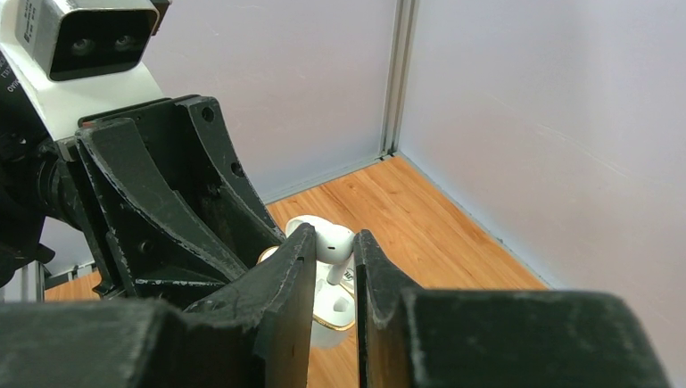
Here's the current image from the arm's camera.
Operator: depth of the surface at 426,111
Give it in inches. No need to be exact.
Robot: Approximately 31 inches.
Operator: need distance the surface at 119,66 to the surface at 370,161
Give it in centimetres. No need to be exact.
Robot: Approximately 75 centimetres.
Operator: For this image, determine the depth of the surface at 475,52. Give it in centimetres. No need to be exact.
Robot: Approximately 63 centimetres.
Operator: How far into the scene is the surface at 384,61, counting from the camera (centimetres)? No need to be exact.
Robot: Approximately 78 centimetres.
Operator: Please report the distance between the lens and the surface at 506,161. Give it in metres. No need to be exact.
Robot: Approximately 0.65 metres.
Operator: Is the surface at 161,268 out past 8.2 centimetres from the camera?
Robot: Yes.
